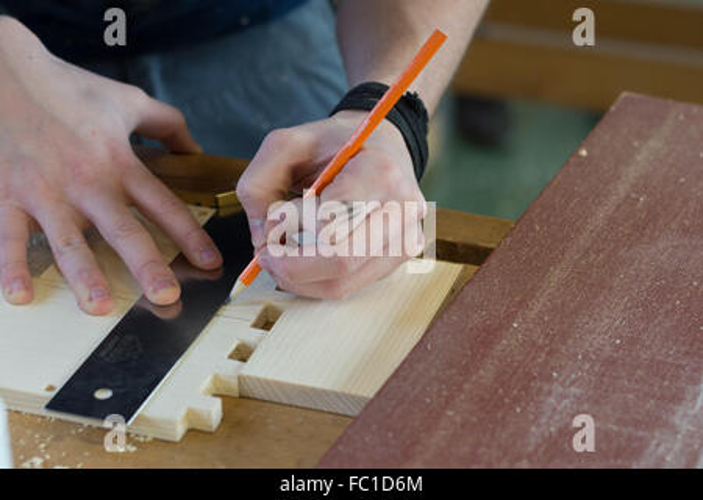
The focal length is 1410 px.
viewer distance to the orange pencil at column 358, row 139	65.0 cm
